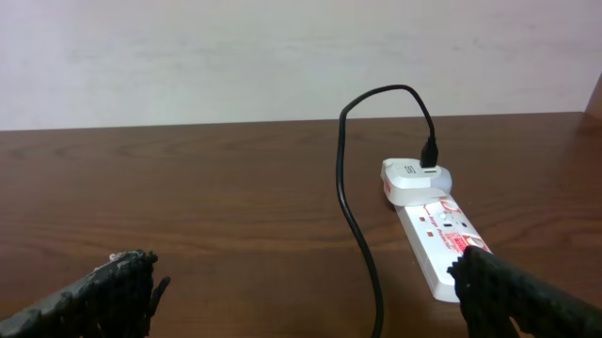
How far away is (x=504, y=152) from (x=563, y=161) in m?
0.072

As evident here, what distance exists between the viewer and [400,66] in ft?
1.837

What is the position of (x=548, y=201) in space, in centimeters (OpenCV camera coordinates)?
(29.9, 4.1, 36.0)

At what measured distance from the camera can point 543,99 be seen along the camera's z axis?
590 millimetres

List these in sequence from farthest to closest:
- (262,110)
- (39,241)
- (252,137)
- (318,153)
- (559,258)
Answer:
(262,110) → (252,137) → (318,153) → (39,241) → (559,258)

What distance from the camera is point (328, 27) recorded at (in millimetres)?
527

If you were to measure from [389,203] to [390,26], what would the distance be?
32.8 cm

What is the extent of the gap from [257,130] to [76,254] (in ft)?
1.145

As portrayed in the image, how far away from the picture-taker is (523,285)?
69 millimetres

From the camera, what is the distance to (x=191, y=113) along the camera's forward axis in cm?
61.2

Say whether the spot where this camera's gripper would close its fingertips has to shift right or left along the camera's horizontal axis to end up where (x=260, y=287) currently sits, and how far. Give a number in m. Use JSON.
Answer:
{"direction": "left", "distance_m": 0.035}

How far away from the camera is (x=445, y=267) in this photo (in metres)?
0.265

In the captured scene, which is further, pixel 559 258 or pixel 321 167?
pixel 321 167

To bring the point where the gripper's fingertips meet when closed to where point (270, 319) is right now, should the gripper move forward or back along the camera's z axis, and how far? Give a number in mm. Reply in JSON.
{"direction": "forward", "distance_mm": 162}

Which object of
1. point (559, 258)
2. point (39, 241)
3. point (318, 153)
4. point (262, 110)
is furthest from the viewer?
point (262, 110)

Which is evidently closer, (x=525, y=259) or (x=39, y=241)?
(x=525, y=259)

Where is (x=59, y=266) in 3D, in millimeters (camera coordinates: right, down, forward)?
(-255, 106, 324)

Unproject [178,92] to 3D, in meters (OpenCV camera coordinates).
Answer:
(-0.232, -0.145, 0.588)

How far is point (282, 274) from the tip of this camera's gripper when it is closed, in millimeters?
213

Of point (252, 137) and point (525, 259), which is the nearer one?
point (525, 259)

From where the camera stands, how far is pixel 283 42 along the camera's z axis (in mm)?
541

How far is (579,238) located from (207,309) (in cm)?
37.3

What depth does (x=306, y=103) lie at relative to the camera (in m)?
0.600

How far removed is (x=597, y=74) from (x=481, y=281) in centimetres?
72.6

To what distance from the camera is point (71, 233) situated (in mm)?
367

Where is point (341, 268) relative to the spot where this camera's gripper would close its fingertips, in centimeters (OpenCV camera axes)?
(4.3, 6.4, 20.3)

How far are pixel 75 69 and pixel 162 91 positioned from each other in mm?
159
